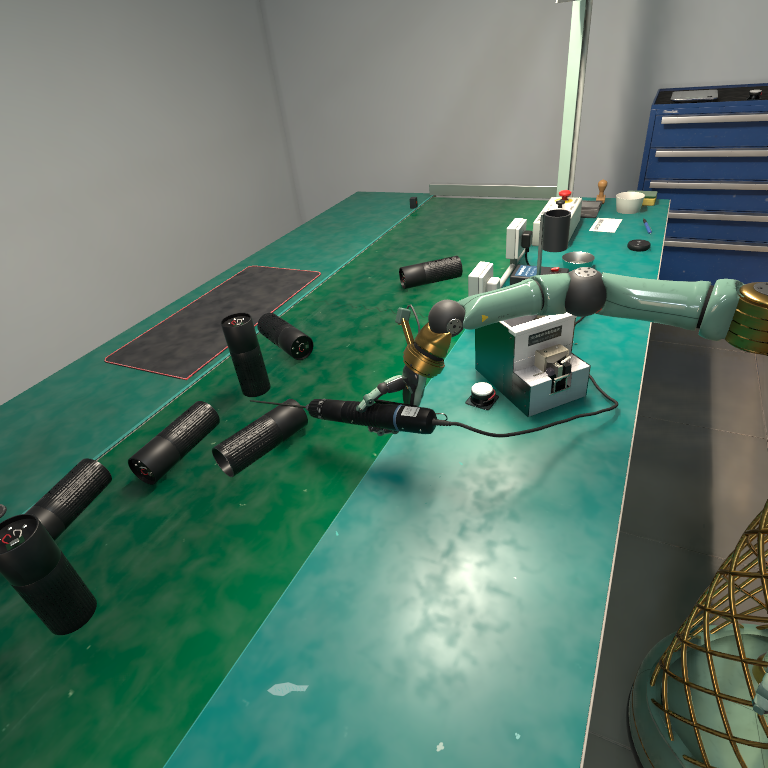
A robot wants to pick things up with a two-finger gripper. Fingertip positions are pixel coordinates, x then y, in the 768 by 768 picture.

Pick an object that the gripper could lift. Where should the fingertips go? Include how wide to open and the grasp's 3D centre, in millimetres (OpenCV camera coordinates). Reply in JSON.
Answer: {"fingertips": [[220, 342], [260, 335]], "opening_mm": 78, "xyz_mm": [-278, -87, 1002]}

